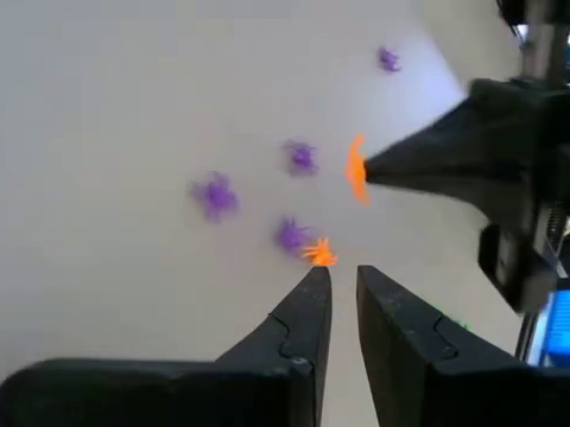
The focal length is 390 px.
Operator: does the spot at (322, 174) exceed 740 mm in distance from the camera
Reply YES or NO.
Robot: NO
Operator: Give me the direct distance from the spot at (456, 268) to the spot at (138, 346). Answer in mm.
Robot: 316 mm
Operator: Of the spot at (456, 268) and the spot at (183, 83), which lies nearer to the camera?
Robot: the spot at (183, 83)
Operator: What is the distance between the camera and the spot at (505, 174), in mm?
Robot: 184 mm
